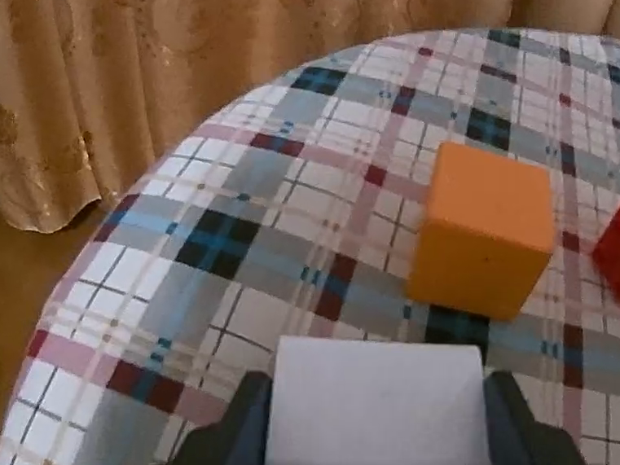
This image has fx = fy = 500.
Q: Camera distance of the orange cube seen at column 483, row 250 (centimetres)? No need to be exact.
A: 14 centimetres
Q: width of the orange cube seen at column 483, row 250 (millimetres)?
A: 39 millimetres
